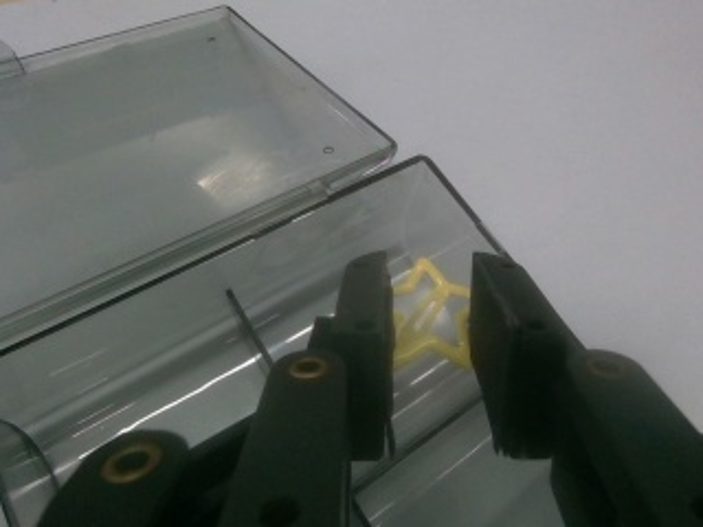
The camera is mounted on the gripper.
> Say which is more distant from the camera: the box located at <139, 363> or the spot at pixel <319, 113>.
Probably the spot at pixel <319, 113>.
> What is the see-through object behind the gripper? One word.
Box
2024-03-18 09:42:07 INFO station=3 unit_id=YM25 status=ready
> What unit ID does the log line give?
The unit ID in the log line is YM25.
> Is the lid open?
Yes, it's open.
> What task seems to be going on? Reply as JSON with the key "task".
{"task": "moving a small yellow star-shaped item into or out of a clear plastic box"}
